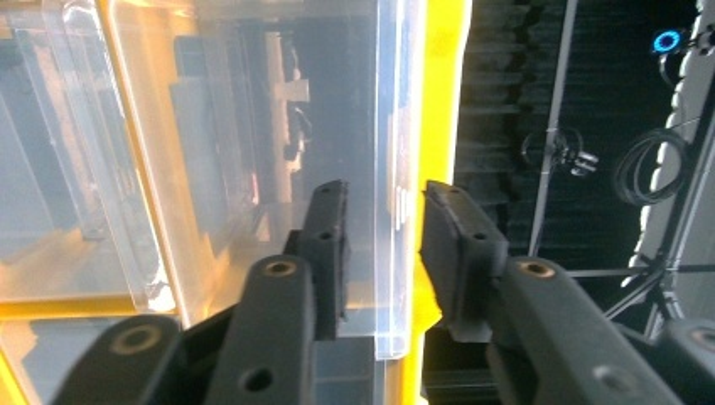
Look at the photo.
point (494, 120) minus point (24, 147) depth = 1.83 m
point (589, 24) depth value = 1.88 m
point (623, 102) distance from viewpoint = 1.97 m
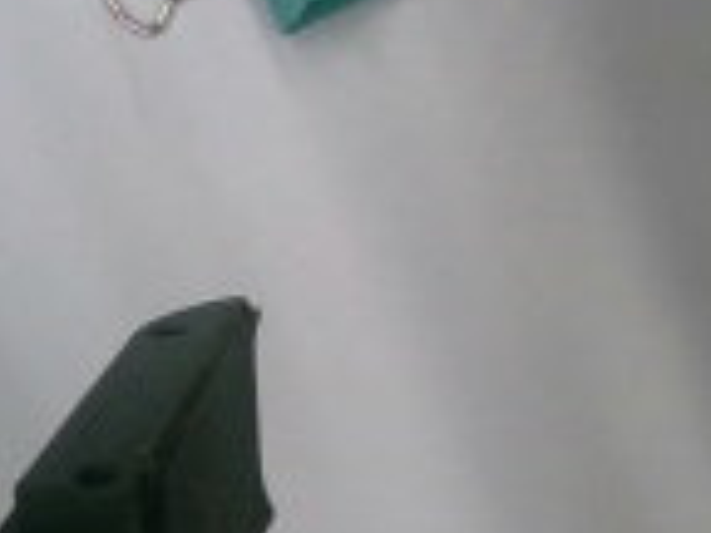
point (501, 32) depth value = 0.22 m
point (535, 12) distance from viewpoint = 0.22 m
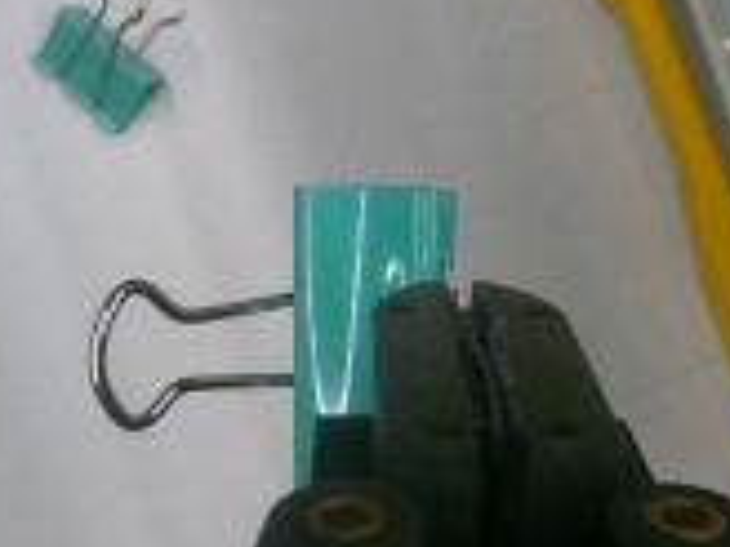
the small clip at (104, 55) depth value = 0.36 m
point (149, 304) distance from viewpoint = 0.38 m
